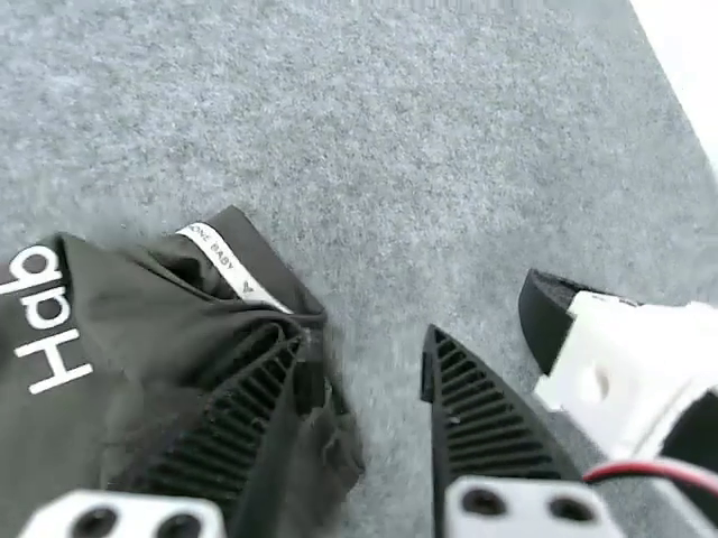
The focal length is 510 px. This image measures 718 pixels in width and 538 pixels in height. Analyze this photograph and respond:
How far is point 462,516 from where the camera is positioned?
0.232 ft

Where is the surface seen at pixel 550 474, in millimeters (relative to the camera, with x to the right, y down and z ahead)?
(33, 34, 83)

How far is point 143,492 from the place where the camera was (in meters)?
0.077

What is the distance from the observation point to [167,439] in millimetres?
88

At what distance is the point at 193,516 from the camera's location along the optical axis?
7.1cm

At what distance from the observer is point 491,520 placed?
0.071 m

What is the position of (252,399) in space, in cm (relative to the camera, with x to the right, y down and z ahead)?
(-1.8, 2.7, 10.2)

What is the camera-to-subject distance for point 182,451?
86 millimetres

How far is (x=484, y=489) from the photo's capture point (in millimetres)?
75

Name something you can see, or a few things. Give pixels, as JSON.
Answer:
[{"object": "black shirt", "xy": [125, 325]}]

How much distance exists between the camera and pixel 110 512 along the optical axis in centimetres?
7.1
